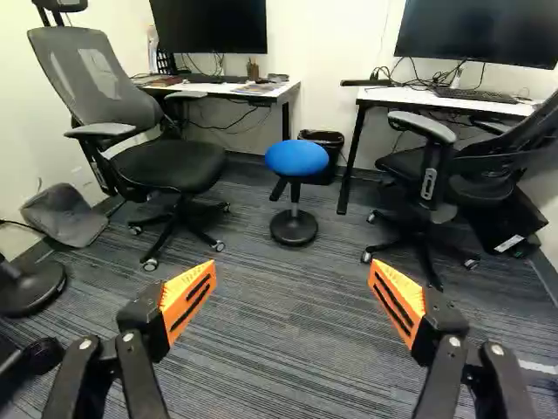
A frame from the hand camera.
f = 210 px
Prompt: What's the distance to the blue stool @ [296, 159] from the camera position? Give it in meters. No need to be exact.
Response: 0.98

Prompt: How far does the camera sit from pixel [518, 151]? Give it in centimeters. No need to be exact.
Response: 67

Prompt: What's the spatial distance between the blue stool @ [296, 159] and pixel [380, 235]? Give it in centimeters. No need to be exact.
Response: 83

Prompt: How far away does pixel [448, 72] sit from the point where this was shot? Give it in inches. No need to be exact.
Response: 51

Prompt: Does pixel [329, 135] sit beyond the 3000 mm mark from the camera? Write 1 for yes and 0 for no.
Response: 0

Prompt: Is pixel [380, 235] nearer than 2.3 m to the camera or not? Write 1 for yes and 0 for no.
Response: 1

